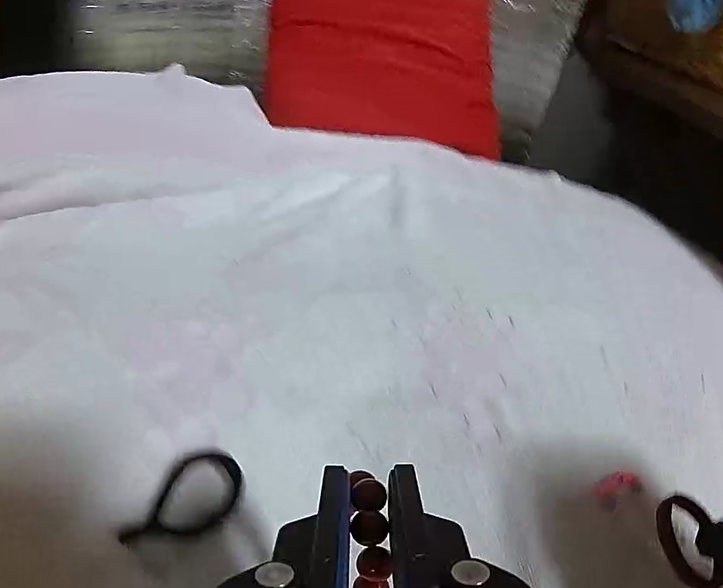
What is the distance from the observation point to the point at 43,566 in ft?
0.471

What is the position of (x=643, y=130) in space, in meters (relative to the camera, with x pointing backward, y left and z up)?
(-0.998, -0.675, 0.416)

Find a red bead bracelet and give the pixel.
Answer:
(368,553)

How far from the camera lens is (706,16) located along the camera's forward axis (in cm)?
50.5

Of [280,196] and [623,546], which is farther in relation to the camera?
[280,196]

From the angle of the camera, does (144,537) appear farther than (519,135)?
No

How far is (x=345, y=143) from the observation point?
22.33 inches

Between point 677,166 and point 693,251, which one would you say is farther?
point 677,166

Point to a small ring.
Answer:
(690,549)

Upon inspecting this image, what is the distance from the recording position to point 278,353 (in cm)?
27.1

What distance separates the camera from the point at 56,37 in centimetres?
70.7

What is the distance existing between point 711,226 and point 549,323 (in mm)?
803

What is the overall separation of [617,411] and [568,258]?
0.680 feet

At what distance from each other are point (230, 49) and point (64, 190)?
0.561m

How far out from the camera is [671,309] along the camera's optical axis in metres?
0.429

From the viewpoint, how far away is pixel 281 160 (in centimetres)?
49.7

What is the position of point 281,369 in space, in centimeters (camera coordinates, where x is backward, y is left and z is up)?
(-26.1, 4.4, -4.1)

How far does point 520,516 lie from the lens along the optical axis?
210 millimetres

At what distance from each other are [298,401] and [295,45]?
644 millimetres
